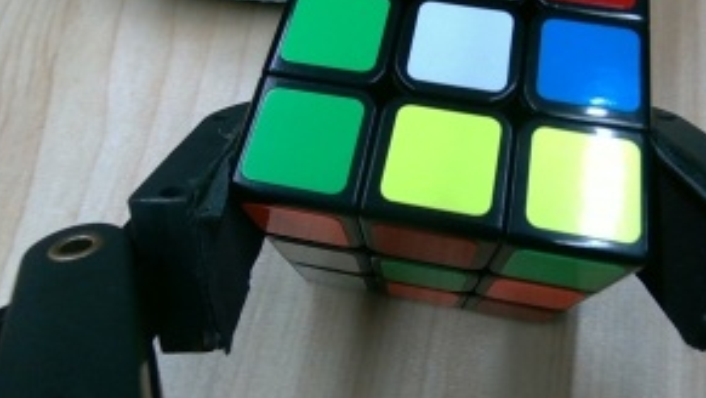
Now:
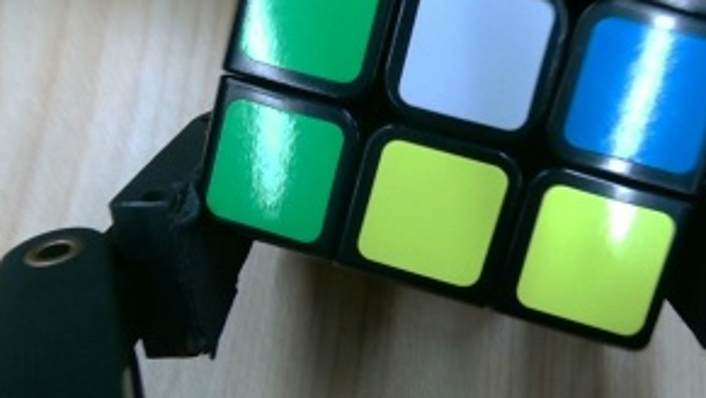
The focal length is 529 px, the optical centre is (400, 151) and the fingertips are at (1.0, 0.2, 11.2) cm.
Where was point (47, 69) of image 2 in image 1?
[148, 104]
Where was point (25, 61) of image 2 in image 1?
[130, 96]
